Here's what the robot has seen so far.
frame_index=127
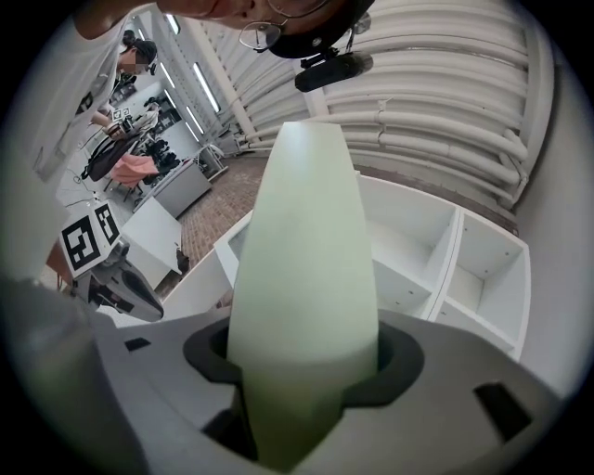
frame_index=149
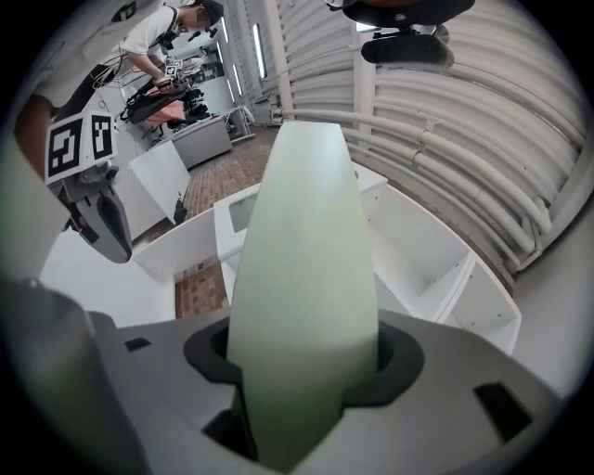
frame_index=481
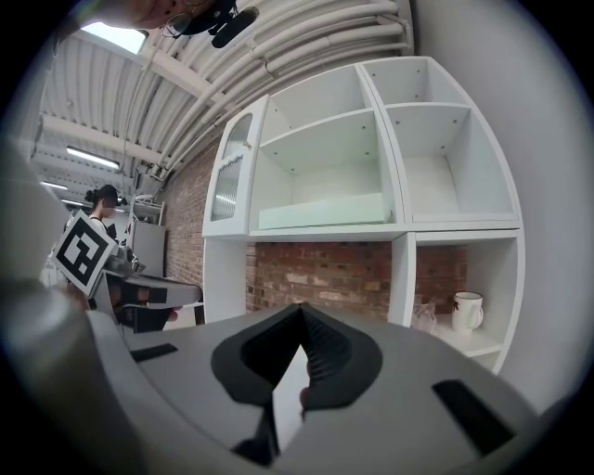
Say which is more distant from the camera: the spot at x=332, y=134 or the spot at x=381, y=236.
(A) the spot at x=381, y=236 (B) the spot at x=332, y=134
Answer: B
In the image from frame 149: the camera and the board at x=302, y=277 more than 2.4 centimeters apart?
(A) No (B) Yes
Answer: B
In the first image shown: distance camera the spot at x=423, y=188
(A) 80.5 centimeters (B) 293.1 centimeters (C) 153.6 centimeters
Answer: A
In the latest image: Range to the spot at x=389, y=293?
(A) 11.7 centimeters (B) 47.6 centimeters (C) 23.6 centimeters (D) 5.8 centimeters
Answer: B
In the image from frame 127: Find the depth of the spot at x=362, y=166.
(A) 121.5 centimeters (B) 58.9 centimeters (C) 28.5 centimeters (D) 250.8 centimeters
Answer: A
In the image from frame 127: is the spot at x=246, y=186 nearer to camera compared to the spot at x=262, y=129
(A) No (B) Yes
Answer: B
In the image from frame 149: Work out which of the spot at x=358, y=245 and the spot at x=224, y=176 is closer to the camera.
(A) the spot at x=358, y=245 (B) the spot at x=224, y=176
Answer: A
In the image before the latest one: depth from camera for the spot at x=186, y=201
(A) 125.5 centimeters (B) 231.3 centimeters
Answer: A
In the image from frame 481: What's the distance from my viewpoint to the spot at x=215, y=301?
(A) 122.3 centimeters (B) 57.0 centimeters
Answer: B
